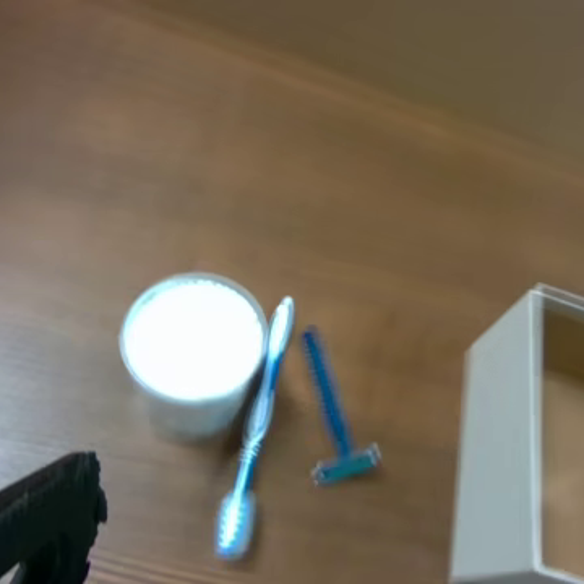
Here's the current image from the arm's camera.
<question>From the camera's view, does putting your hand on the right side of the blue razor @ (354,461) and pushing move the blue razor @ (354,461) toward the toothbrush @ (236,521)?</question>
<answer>Yes</answer>
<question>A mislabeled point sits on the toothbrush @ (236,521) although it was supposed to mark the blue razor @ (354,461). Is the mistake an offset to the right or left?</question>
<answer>Left</answer>
